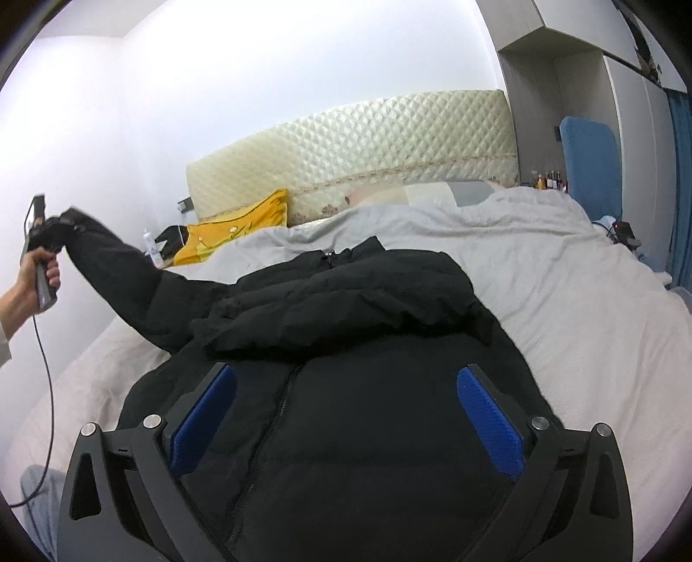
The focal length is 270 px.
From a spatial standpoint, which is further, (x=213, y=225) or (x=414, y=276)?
(x=213, y=225)

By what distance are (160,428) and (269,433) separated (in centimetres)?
19.3

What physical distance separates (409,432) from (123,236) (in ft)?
5.78

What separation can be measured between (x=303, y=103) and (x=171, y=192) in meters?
1.00

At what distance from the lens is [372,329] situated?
0.31m

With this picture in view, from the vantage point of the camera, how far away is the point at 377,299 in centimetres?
31.2

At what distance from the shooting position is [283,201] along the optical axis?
1.16 meters

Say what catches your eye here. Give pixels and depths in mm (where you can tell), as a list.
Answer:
- yellow pillow (242, 229)
- black jacket (346, 389): 262 mm

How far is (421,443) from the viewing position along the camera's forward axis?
0.621ft

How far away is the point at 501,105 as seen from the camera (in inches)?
33.55

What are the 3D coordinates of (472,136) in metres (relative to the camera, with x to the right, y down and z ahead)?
(0.585, -0.688, 0.953)

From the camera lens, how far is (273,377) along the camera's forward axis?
1.004 feet

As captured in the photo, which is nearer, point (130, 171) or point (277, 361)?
point (277, 361)

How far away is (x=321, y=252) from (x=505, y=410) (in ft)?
1.86

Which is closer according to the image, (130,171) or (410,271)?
(410,271)

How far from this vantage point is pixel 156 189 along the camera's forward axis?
4.420 feet

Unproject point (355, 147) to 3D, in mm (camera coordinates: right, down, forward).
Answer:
(55, -635, 1078)

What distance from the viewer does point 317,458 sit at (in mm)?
191
